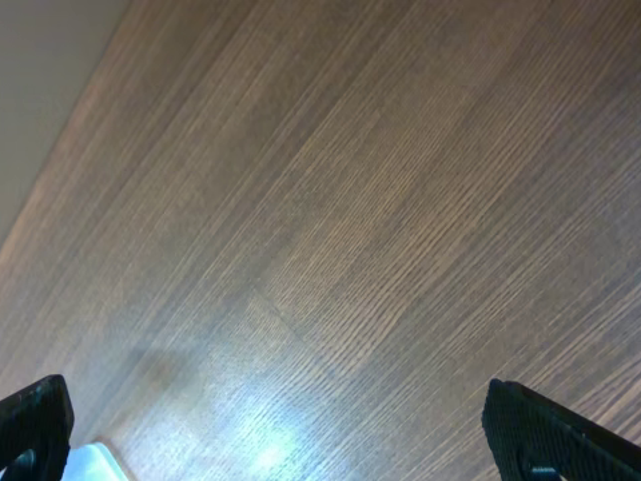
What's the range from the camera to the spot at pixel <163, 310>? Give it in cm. 37.7 cm
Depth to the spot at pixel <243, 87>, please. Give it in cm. 36.2 cm
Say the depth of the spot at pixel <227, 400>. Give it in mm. 349 mm
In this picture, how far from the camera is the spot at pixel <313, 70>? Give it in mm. 341 mm
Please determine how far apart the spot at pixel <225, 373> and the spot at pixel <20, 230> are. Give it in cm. 29.8 cm
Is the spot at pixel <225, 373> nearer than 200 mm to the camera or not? No
